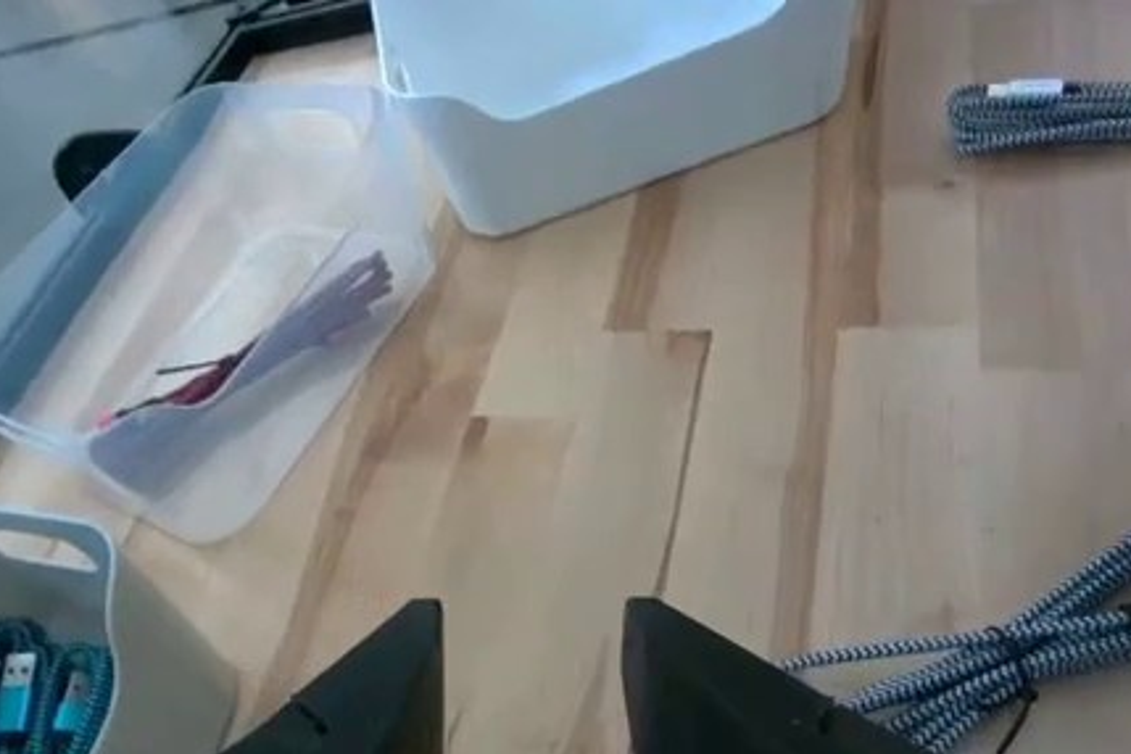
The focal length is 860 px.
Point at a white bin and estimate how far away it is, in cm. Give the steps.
Position in the image: (591, 119)
Edges: (409, 117), (818, 117)
Apparent span = 818 - 409 = 409 px
Real span ≈ 17.5 cm
Depth = focal length · real span / apparent span = 860 · 17.5 / 409 = 36.8 cm
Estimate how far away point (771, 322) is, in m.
0.313
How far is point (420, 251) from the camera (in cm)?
40.3
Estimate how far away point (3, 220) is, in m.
2.639
